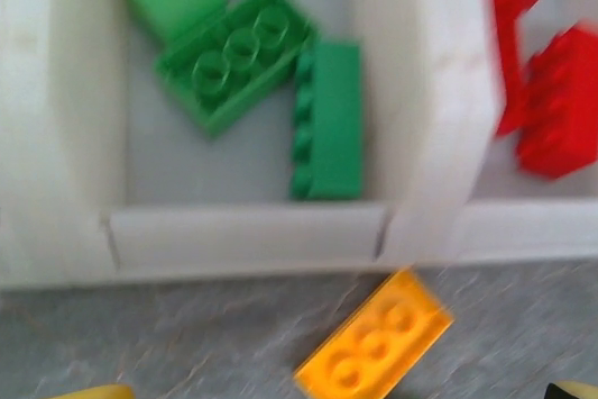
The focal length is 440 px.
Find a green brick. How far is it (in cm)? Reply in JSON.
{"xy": [237, 56], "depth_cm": 17.7}
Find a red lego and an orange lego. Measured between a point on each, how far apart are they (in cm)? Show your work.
Red lego: at (561, 141), depth ≈ 19.1 cm
Orange lego: at (351, 372), depth ≈ 17.6 cm
Difference across the image ≈ 13.3 cm
Depth difference = 19.1 - 17.6 = 1.5 cm
Straight-line distance = √(difference across the image² + depth difference²) = √(13.3² + 1.5²) = 13.4 cm
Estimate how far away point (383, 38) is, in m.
0.172
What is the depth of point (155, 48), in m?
0.190
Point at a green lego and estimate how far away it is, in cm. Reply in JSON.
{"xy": [329, 99], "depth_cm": 17.1}
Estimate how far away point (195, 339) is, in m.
0.178
